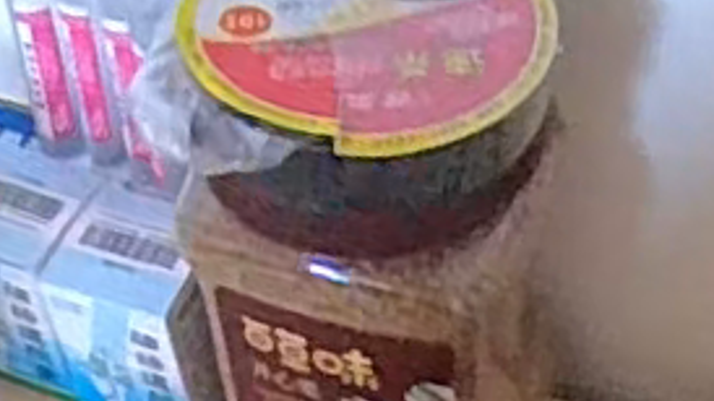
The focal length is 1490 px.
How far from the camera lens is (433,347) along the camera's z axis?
0.389 m

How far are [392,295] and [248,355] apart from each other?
0.202 ft

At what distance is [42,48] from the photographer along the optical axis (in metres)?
0.468

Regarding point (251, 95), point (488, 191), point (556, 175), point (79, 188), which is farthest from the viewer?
point (79, 188)

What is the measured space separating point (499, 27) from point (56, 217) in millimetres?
172

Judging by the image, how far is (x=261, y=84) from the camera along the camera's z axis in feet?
1.116

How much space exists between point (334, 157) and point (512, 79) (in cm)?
4.6

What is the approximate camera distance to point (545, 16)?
0.359m

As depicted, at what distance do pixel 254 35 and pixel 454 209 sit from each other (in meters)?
0.065

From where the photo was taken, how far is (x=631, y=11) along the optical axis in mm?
396

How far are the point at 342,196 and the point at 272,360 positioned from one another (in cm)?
8.6

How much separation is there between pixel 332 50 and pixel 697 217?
14.5cm

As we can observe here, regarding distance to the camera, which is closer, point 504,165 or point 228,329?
point 504,165

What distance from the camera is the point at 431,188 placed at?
1.164ft

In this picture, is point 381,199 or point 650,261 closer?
point 381,199

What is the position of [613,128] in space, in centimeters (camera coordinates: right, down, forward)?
(7.2, -2.0, 41.7)

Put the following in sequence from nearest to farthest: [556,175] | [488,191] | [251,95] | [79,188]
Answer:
1. [251,95]
2. [488,191]
3. [556,175]
4. [79,188]

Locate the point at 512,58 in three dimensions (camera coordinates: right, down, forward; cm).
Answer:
(3.6, -3.3, 34.9)

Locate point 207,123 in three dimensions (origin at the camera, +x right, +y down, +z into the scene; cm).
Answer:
(-3.4, -1.8, 34.2)

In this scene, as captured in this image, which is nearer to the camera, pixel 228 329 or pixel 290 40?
pixel 290 40

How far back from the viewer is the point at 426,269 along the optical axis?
0.370 meters

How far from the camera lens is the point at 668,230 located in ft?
1.451

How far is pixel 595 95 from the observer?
408 millimetres
